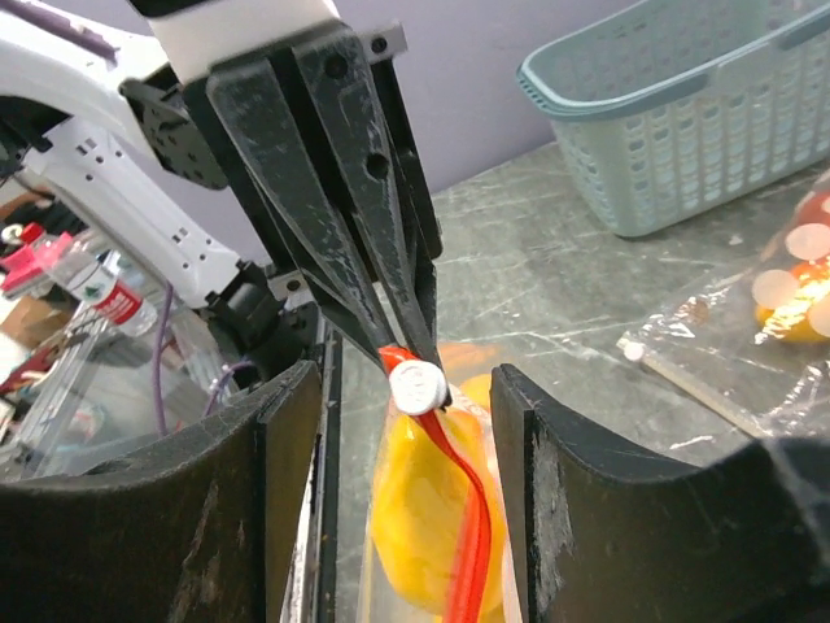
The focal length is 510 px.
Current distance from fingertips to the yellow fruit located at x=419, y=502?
Approximately 6.6 centimetres
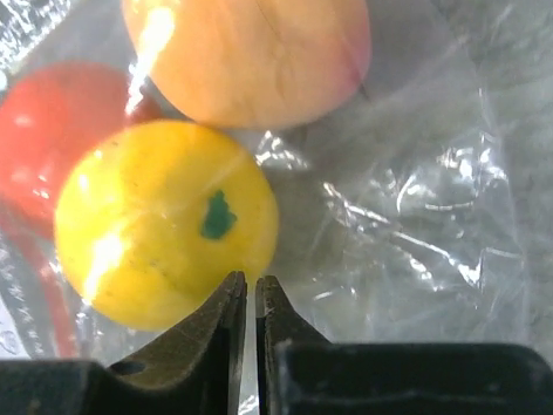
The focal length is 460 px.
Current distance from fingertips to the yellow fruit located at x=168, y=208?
Approximately 3.7 centimetres
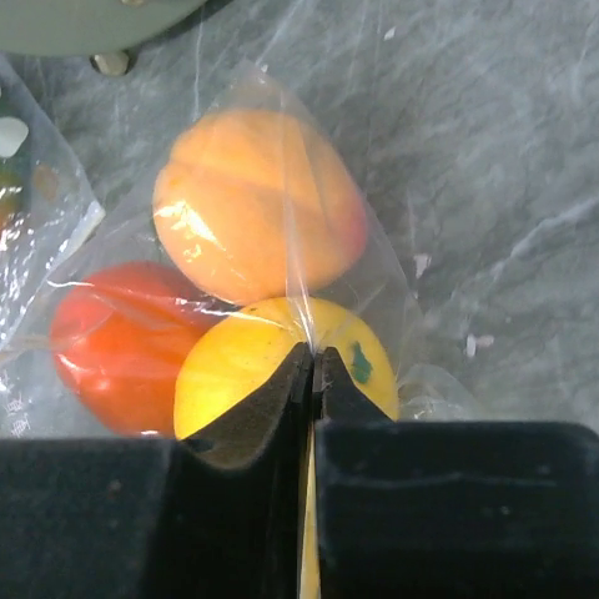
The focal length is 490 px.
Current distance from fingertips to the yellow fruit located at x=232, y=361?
Approximately 3.3 centimetres
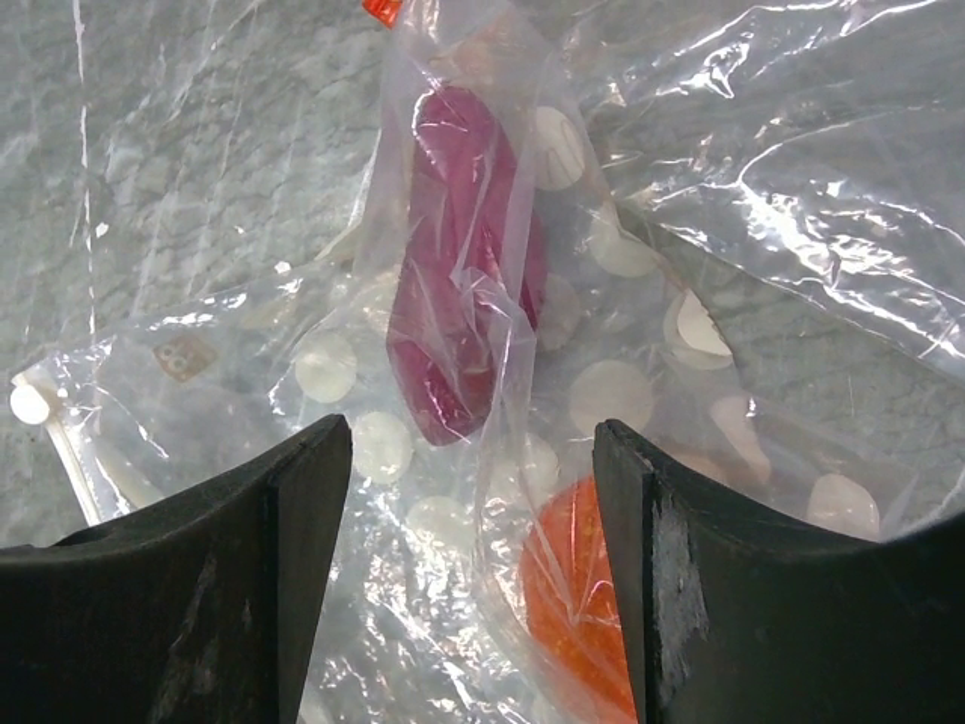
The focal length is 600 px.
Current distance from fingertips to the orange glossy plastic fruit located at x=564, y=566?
Approximately 7.2 centimetres
